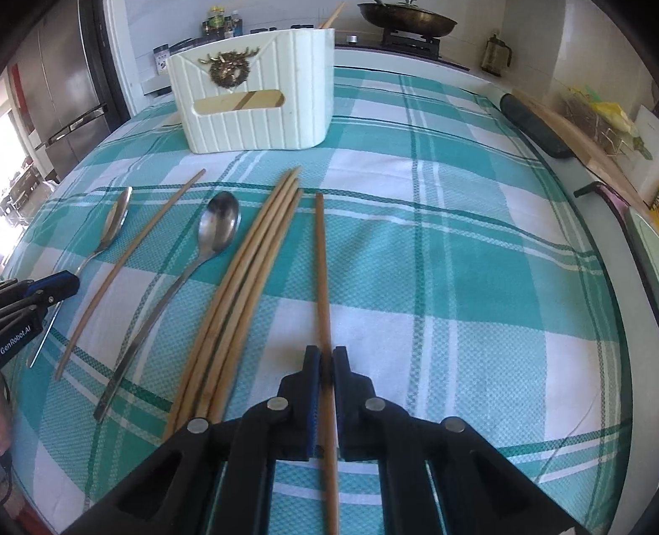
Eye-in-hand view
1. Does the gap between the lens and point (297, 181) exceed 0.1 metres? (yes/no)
Yes.
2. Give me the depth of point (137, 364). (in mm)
Roughly 113 millimetres.
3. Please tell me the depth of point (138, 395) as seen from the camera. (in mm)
Roughly 103 millimetres.
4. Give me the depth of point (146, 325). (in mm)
Roughly 127 millimetres.
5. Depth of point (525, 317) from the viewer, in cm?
Roughly 14 centimetres.
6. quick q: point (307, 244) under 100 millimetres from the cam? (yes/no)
No.
